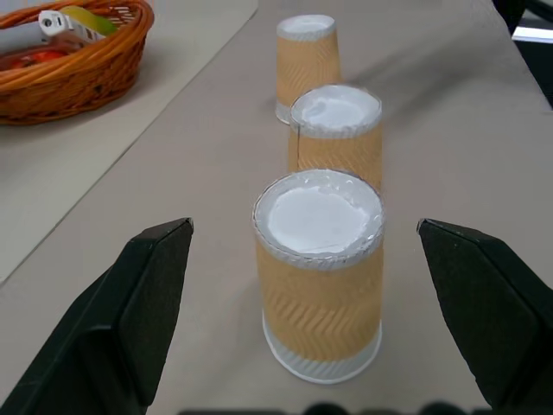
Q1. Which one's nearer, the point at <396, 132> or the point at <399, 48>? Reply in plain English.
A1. Of the point at <396, 132> and the point at <399, 48>, the shallower in depth is the point at <396, 132>.

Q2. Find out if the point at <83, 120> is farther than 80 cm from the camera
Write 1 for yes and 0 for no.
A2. 0

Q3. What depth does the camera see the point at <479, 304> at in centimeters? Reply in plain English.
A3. The point at <479, 304> lies at roughly 7.5 cm from the camera.

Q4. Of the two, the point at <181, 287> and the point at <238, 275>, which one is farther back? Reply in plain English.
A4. Out of the point at <181, 287> and the point at <238, 275>, the one further from the camera is the point at <238, 275>.

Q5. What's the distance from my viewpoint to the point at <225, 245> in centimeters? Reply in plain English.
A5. The point at <225, 245> lies at roughly 23.2 cm from the camera.

